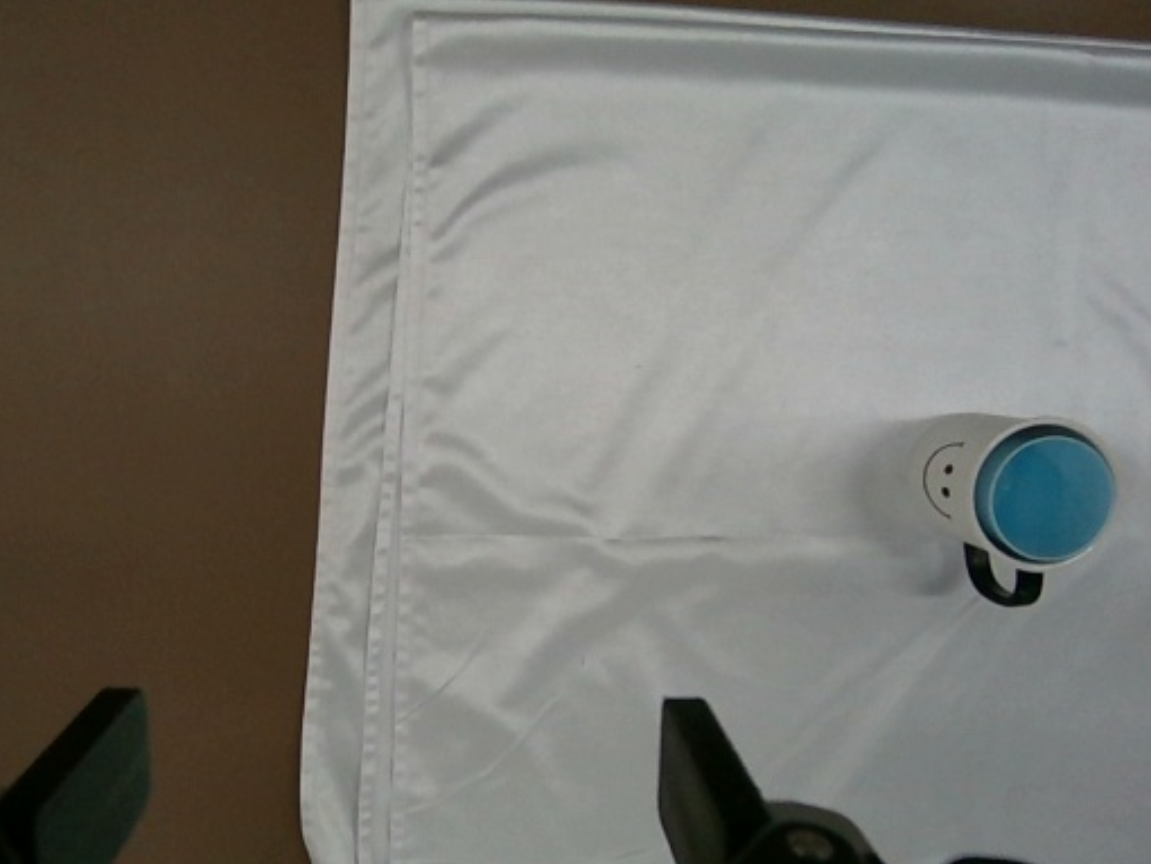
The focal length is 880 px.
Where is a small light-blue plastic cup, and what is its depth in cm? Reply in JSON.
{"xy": [1043, 486], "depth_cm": 52.3}
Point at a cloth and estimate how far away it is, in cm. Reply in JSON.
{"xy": [675, 262], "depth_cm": 60.4}
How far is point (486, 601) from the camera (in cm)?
62.1
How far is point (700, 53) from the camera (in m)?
0.59
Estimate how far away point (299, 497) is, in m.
0.62
